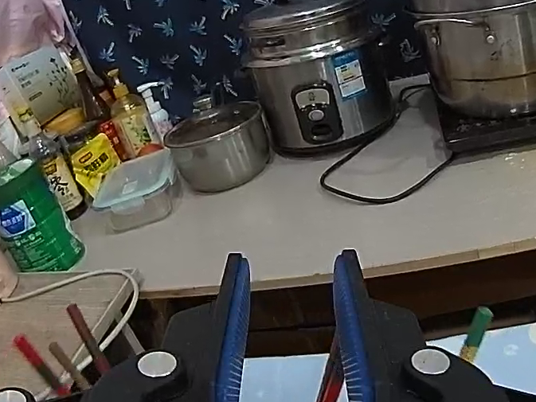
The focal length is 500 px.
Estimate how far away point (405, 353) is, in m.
0.084
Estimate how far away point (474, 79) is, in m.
0.684
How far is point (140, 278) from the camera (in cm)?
66.5
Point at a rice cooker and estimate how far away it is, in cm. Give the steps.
Pixel: (311, 60)
Edges: (254, 83), (381, 55)
Size in the image = sqrt((381 - 254)**2 + (83 - 55)**2) = 130 px
Physical size ~ 22.7 cm
Depth = focal length * physical size / size in the image = 500 * 22.7 / 130 = 87.3 cm
